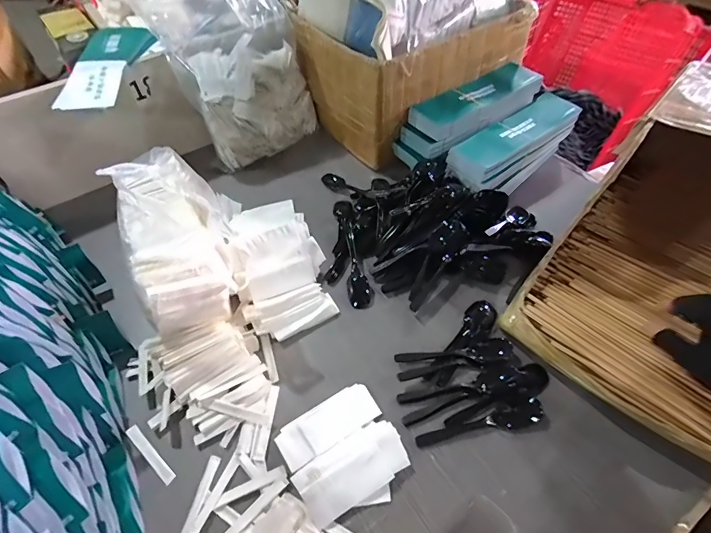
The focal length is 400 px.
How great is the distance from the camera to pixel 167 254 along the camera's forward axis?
1.652 feet

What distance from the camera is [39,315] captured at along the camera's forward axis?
0.453 m

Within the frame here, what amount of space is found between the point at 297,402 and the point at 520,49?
2.621 ft

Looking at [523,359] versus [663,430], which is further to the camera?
[523,359]

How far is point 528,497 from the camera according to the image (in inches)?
17.24

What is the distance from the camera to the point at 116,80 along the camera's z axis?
655 millimetres

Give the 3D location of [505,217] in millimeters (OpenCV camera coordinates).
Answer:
(257, -84, 674)

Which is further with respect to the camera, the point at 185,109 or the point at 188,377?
the point at 185,109

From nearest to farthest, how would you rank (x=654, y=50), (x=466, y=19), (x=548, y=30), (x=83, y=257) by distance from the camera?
1. (x=83, y=257)
2. (x=466, y=19)
3. (x=654, y=50)
4. (x=548, y=30)

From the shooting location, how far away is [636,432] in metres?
0.476

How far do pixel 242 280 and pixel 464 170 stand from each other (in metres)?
0.413

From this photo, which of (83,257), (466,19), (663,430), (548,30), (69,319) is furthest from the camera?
(548,30)

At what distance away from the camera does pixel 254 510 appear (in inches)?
17.17

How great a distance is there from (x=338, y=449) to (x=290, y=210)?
1.398ft

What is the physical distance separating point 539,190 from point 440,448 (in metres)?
0.485

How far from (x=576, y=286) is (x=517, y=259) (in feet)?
0.312

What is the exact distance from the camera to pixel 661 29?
1.335 meters

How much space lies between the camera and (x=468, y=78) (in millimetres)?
799

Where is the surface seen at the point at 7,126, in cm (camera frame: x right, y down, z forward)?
(-56.0, -22.6, 63.6)

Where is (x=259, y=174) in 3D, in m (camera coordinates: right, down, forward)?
(-0.196, -0.188, 0.811)

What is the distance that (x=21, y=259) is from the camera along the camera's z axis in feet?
1.579

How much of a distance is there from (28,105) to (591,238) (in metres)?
0.918

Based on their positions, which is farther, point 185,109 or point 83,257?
point 185,109
